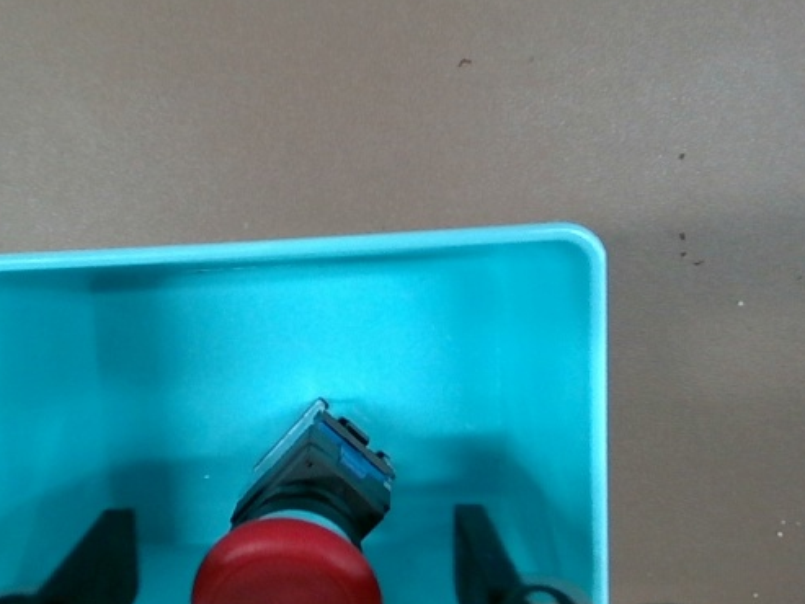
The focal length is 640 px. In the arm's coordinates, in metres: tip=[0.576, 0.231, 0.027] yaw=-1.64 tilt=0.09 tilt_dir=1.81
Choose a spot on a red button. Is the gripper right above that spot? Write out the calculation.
Red button: pixel (289, 601)
Spot straight below the gripper: (296, 528)
Gap right in the image ≈ 0.006 m
Gap up in the image ≈ 0.008 m (as if seen from straight overhead; perspective puts the point's pixel below the landing spot)
Image right, in the arm's axes = (cos(yaw), sin(yaw)) = (cos(-1.64), sin(-1.64)) = (-0.069, -0.998)
Image up, in the arm's axes = (-sin(yaw), cos(yaw)) = (0.998, -0.069)
Move = gap right × image right + gap up × image up = 0.006 × (-0.069, -0.998) + 0.008 × (0.998, -0.069) = (0.008, -0.007) m
New position = tip + move = (0.576, 0.231) + (0.008, -0.007) = (0.584, 0.224) m
Length of the move = √(0.008² + (-0.007)²) = 0.011 m
Lined up (within 0.02 m)? 0.011 < 0.02, so yes
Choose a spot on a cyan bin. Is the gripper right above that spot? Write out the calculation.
Cyan bin: pixel (5, 381)
Spot straight below the gripper: (296, 528)
Gap right in the image ≈ -0.067 m
Gap up in the image ≈ 0.042 m
Image right, in the arm's axes = (cos(yaw), sin(yaw)) = (cos(-1.64), sin(-1.64)) = (-0.069, -0.998)
Image up, in the arm's axes = (-sin(yaw), cos(yaw)) = (0.998, -0.069)
Move = gap right × image right + gap up × image up = -0.067 × (-0.069, -0.998) + 0.042 × (0.998, -0.069) = (0.047, 0.064) m
New position = tip + move = (0.576, 0.231) + (0.047, 0.064) = (0.623, 0.295) m
Length of the move = √(0.047² + 0.064²) = 0.079 m
Lined up (within 0.02 m)? 0.079 ≥ 0.02, so no
